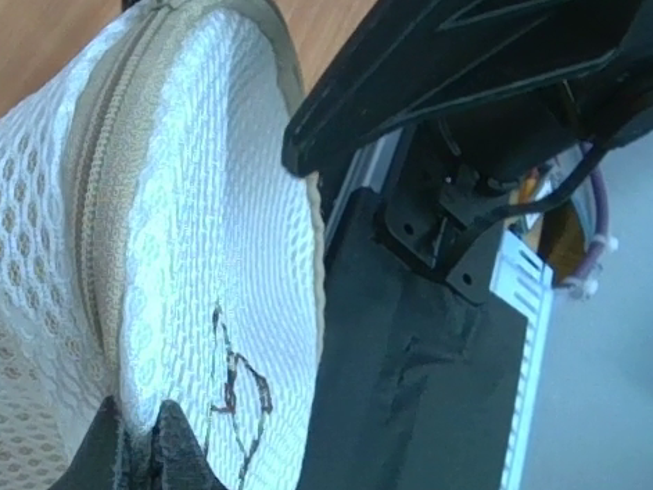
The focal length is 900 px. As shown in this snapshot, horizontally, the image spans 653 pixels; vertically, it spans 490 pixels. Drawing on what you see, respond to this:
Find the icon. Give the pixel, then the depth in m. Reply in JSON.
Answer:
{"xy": [230, 390], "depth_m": 0.187}

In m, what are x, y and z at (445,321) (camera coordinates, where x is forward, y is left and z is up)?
(0.446, -0.054, -0.037)

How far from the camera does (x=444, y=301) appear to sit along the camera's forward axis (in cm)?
45.0

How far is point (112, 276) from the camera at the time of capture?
0.133 m

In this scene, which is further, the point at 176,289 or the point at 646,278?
the point at 646,278

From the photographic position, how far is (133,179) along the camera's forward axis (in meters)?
0.137

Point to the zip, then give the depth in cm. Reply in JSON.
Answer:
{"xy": [90, 203], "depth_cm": 13.7}

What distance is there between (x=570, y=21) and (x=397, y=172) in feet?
0.834

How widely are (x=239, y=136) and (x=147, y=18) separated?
0.112 feet

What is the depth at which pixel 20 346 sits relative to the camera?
147 mm

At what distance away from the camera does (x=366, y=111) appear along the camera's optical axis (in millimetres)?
183

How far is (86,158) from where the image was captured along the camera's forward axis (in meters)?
0.139

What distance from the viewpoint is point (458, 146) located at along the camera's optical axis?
48.4cm

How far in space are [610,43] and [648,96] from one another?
0.697 ft

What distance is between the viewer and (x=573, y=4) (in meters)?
0.206

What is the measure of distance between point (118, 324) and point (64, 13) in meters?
0.278

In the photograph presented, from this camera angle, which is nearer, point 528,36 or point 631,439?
point 528,36

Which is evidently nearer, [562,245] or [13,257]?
[13,257]

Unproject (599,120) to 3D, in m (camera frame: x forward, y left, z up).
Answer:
(0.430, -0.116, 0.053)
